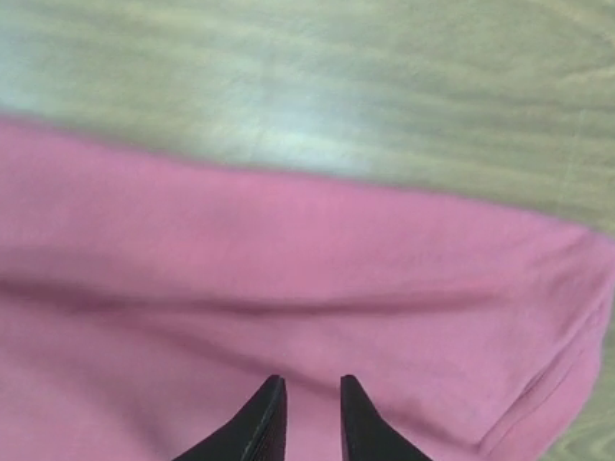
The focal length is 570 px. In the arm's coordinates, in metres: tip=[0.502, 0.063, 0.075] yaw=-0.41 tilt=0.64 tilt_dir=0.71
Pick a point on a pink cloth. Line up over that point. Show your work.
Pink cloth: pixel (81, 302)
Spot straight below the gripper: (269, 326)
Error right in the image ≈ -0.059 m
Error up in the image ≈ 0.016 m
Image right, in the arm's axes = (cos(yaw), sin(yaw)) = (cos(-0.41), sin(-0.41)) = (0.917, -0.399)
Image up, in the arm's axes = (-sin(yaw), cos(yaw)) = (0.399, 0.917)
Move = error right · image right + error up · image up = -0.059 · (0.917, -0.399) + 0.016 · (0.399, 0.917) = (-0.048, 0.038) m
New position = tip + move = (0.502, 0.063) + (-0.048, 0.038) = (0.454, 0.101) m
Distance to move = √((-0.048)² + 0.038²) = 0.061 m
Lined up already (within 0.02 m)? 0.061 ≥ 0.02, so no
